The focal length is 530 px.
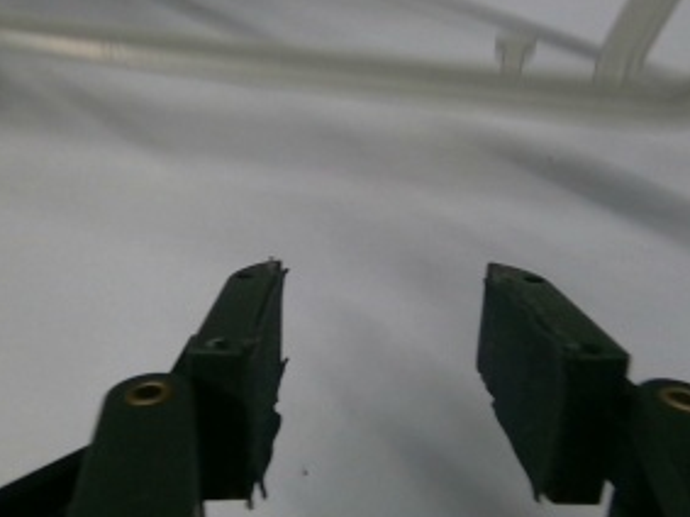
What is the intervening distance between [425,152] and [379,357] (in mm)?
83

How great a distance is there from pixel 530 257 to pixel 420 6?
0.470 ft

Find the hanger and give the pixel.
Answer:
(303, 69)

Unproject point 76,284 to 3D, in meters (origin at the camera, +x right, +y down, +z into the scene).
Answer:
(-0.093, 0.009, 0.181)

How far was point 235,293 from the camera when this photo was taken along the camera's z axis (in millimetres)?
90

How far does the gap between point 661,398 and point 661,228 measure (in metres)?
0.126

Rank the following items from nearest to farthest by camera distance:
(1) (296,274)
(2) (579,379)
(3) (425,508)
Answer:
(2) (579,379)
(3) (425,508)
(1) (296,274)

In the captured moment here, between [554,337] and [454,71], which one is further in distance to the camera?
[454,71]

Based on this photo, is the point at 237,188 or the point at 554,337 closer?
the point at 554,337

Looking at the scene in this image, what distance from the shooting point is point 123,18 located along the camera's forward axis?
26.7 cm

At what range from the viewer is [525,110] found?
20.6 centimetres

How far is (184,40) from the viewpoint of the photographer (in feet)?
0.826

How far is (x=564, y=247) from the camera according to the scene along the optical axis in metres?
0.172

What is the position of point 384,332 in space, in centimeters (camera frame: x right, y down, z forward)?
(1.2, 2.3, 16.1)

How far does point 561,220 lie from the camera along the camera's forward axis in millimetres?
177

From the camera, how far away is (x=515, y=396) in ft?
0.279

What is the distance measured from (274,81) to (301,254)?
0.091m

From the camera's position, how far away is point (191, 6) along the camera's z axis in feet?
0.879
